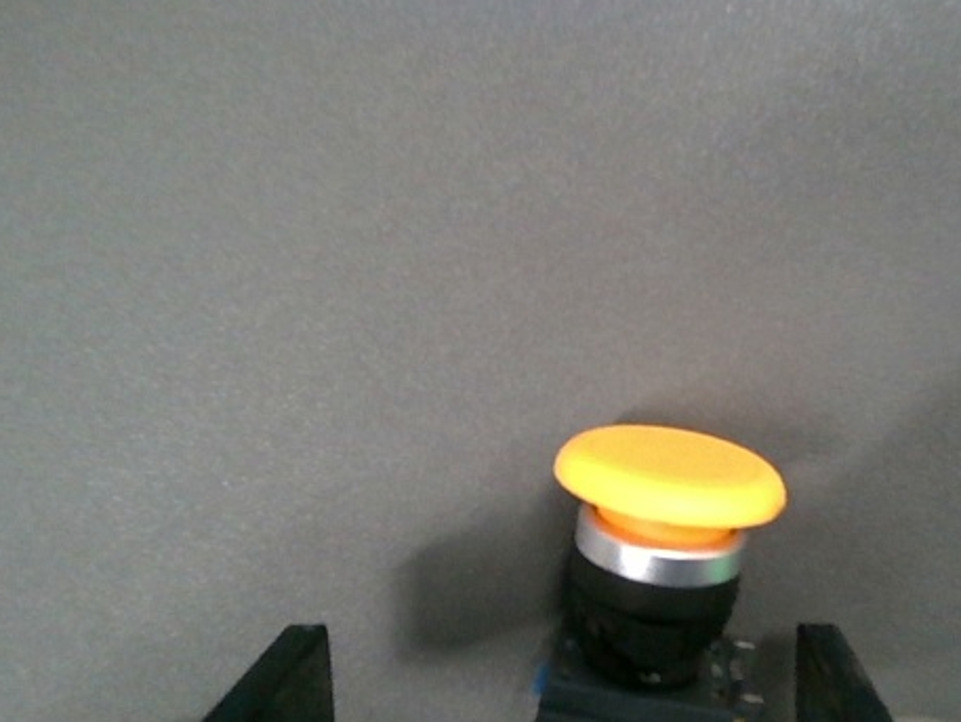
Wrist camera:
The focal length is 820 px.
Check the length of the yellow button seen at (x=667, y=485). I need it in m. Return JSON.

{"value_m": 0.04}

